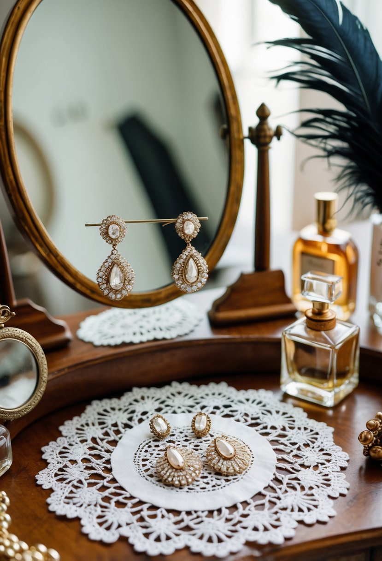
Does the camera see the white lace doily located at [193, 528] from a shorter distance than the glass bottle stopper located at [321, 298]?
Yes.
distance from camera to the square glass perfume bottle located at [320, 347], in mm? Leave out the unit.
676
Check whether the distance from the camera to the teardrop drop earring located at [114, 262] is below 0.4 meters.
No.
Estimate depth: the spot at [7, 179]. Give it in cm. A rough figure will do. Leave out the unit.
64
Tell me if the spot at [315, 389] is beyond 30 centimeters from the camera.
Yes.
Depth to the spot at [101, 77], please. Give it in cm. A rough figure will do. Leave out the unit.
69
